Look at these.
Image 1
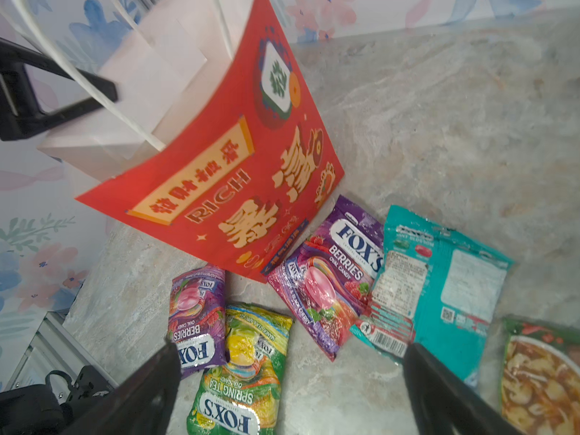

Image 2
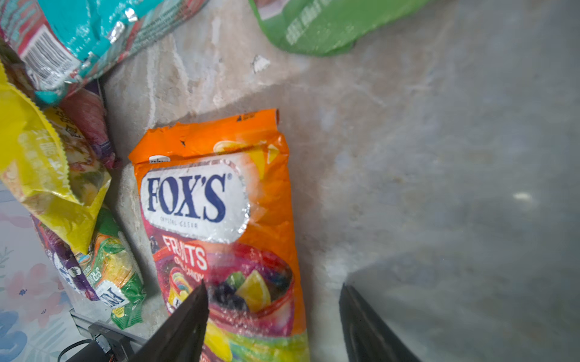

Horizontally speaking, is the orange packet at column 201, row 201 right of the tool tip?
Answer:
no
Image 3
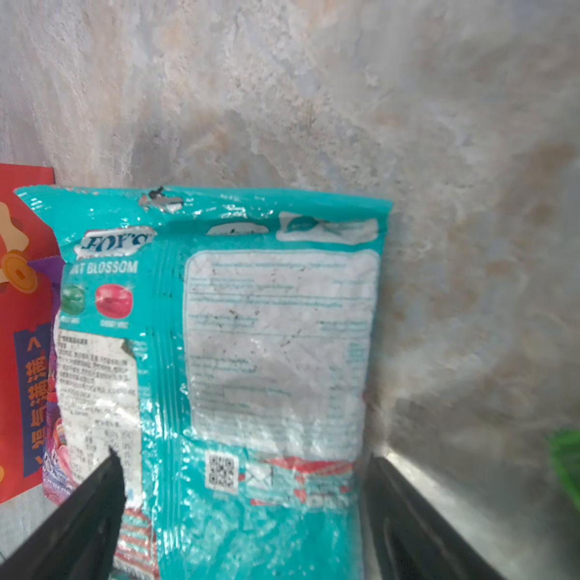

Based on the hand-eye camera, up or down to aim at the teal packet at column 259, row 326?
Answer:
up
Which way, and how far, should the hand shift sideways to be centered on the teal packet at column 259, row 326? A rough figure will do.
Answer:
5 mm right
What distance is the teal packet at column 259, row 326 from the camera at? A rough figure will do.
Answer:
86 mm
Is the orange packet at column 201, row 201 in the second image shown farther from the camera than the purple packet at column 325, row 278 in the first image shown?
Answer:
no
